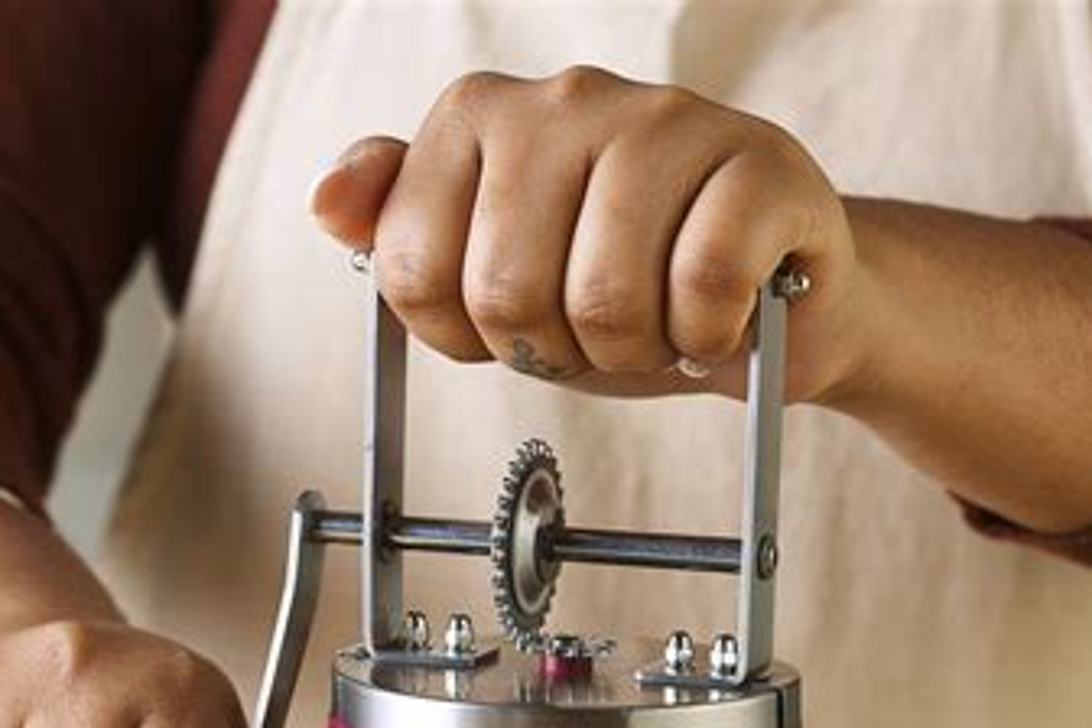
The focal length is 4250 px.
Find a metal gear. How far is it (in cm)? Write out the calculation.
Pixel: (524, 544)
Opposite edges: (521, 648), (534, 440)
Size in pixels = sqrt((534 - 521)**2 + (648 - 440)**2) = 208 px
True size ~ 4.0 cm
Depth = focal length * true size / size in pixels = 4250 * 4.0 / 208 = 81.7 cm
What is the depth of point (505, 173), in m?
0.78
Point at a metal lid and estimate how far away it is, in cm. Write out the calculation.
Pixel: (563, 710)
Opposite edges: (333, 697), (797, 723)
Size in pixels = sqrt((797 - 333)**2 + (723 - 697)**2) = 465 px
True size ~ 8.8 cm
Depth = focal length * true size / size in pixels = 4250 * 8.8 / 465 = 80.4 cm
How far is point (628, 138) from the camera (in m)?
0.77
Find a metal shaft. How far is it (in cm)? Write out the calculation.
Pixel: (563, 544)
Opposite edges: (307, 528), (736, 557)
Size in pixels = sqrt((736 - 307)**2 + (557 - 528)**2) = 430 px
True size ~ 8.3 cm
Depth = focal length * true size / size in pixels = 4250 * 8.3 / 430 = 82.0 cm
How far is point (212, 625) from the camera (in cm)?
116.3
